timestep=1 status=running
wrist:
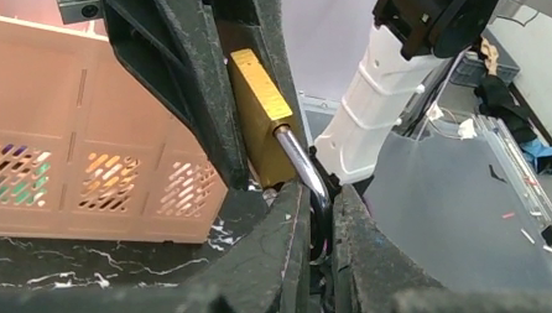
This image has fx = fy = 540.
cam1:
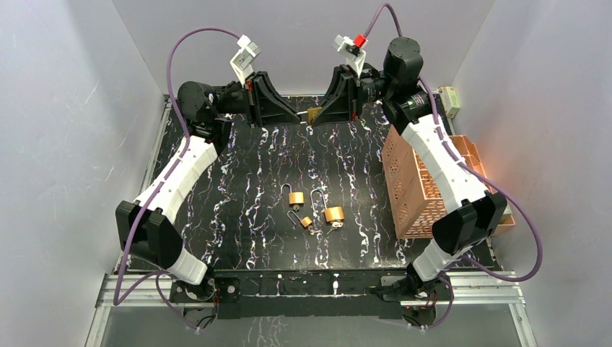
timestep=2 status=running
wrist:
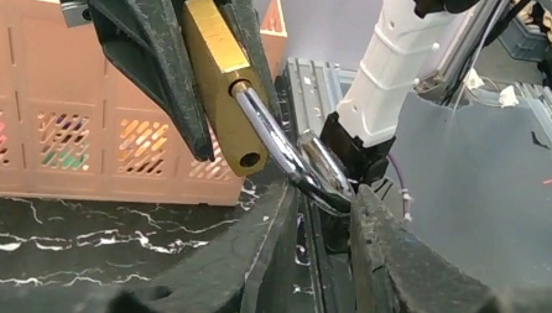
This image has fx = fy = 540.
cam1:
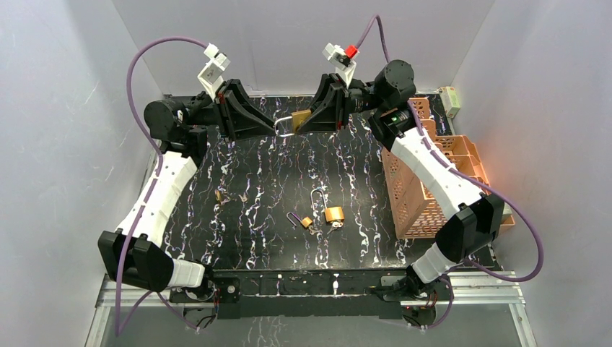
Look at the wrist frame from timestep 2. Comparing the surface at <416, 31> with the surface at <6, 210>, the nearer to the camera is the surface at <416, 31>.
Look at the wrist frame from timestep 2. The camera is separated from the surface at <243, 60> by 0.156 m.
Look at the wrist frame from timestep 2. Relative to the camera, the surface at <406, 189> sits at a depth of 0.800 m.
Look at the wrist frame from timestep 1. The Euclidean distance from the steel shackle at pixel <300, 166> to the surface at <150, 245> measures 0.534 m.
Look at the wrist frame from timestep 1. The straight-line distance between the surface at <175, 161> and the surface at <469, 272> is 0.485 m.
